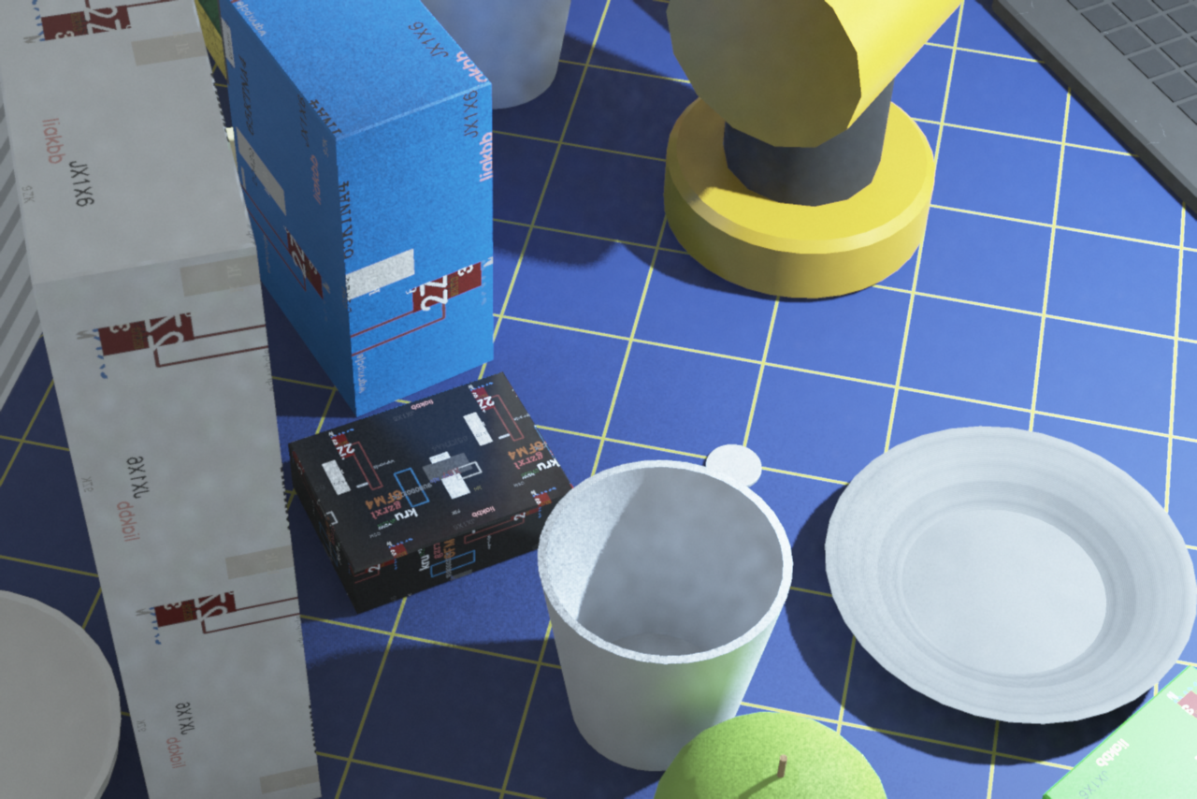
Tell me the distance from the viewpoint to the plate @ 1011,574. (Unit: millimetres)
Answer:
864
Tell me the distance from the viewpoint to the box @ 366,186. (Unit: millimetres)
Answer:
822
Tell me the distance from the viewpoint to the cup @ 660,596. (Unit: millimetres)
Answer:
827
